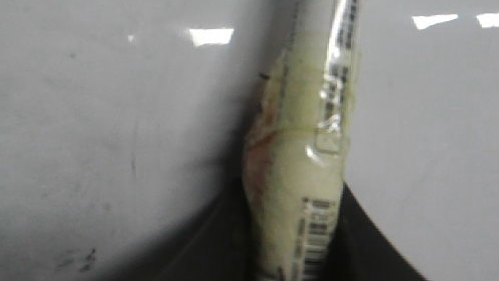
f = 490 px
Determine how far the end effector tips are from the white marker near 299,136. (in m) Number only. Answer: 0.032
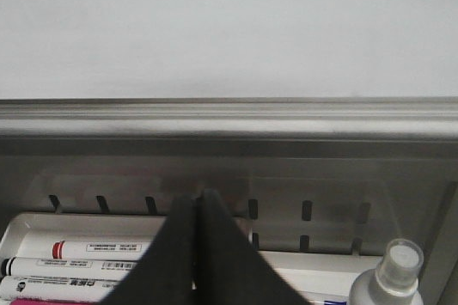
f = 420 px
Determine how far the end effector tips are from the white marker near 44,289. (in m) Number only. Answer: 0.249
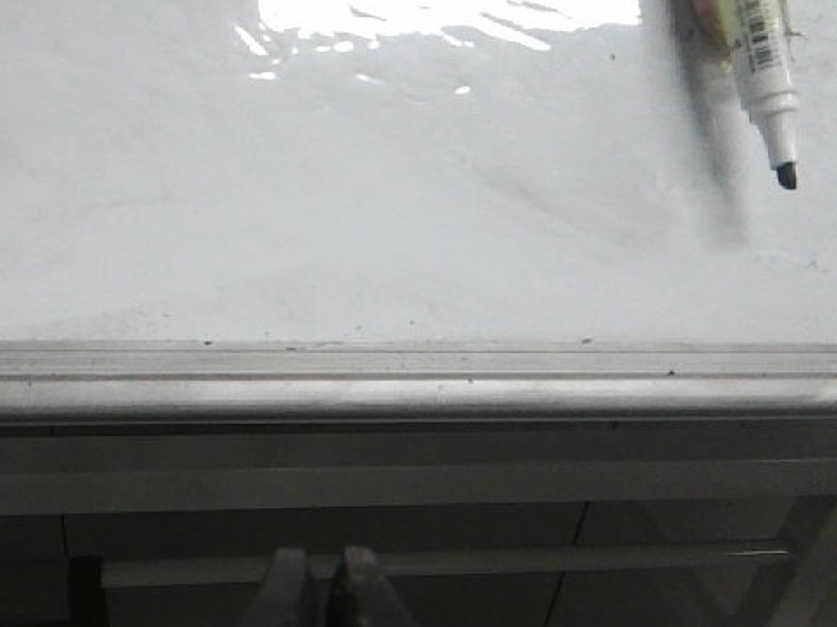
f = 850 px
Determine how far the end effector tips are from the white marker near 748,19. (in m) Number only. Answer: 0.228
